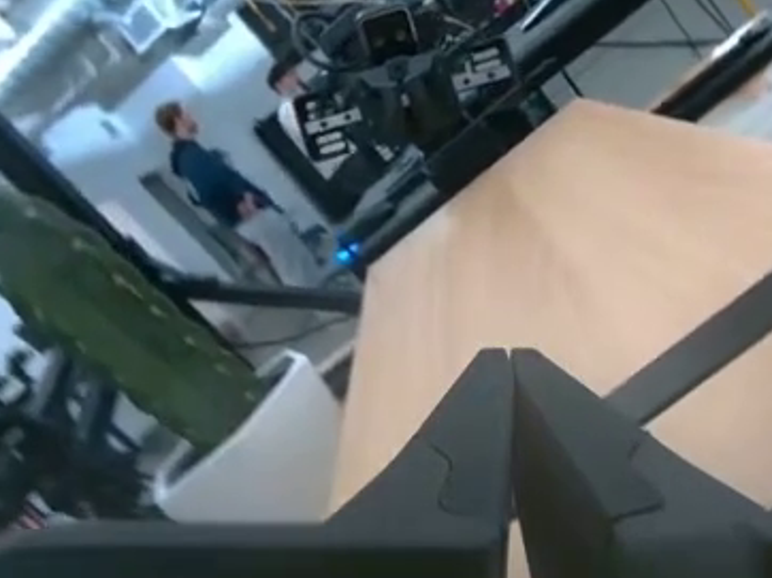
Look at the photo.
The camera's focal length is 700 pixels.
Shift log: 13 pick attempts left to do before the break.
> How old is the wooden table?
I can't tell the table's age from a photo.
> In this picture, the plant located at (94, 299) is left of the gripper or right?
Left
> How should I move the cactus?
Lift it by the pot
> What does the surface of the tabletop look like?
It's light brown with a faint wood grain.
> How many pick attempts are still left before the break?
There are 13 pick attempts left.
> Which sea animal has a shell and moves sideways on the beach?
A crab
